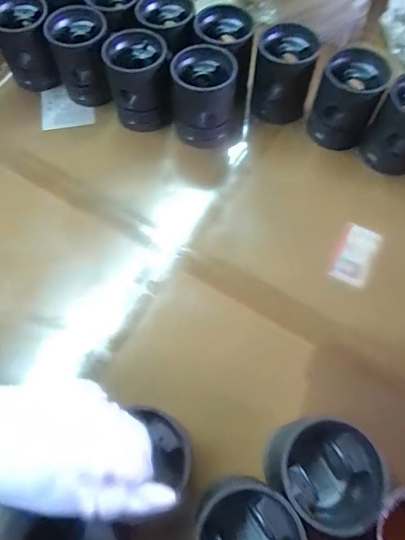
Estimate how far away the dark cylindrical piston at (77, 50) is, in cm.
62.2
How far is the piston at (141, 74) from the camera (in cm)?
59.9
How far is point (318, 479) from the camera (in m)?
0.32
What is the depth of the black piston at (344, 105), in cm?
57.9
